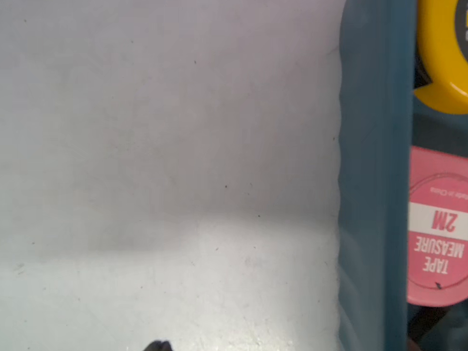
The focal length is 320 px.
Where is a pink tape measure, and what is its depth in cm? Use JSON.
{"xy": [458, 189], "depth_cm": 11.5}
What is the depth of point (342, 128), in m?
0.12
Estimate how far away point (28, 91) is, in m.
0.11
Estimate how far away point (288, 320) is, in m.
0.14
